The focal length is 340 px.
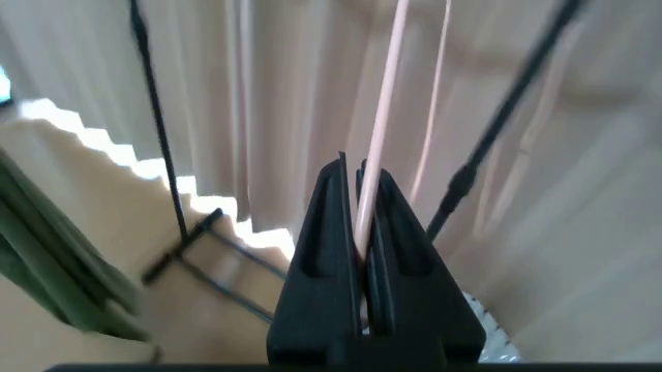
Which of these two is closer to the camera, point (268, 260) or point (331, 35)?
point (331, 35)

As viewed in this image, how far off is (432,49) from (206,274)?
971 millimetres

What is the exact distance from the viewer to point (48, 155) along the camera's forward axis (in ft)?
4.50

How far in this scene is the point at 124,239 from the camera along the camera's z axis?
118.0cm

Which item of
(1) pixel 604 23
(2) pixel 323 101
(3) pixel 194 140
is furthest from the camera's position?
(3) pixel 194 140

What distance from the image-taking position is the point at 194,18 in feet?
2.42

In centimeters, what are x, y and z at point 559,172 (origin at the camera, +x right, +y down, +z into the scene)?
(50.5, -2.8, 72.2)

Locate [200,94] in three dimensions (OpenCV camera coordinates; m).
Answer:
(-0.353, -0.250, 0.924)

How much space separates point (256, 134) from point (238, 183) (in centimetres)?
30.9

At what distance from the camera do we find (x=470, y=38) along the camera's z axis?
1.954 feet

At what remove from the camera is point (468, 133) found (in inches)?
29.04

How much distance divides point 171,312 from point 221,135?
57.9 cm

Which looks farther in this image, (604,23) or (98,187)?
(98,187)

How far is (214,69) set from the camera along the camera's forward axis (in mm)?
856

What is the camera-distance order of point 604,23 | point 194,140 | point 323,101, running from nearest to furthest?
point 604,23
point 323,101
point 194,140

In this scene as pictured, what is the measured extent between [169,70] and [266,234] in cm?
63.6

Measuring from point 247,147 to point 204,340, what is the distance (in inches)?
23.62

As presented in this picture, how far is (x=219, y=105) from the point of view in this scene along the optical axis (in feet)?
3.10

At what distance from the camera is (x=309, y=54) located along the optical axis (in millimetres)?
734

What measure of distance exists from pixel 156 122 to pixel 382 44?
0.82 metres

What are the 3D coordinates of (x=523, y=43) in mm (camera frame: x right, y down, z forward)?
(339, -243, 570)

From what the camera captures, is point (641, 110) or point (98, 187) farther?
point (98, 187)

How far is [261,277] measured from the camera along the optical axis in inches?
45.25
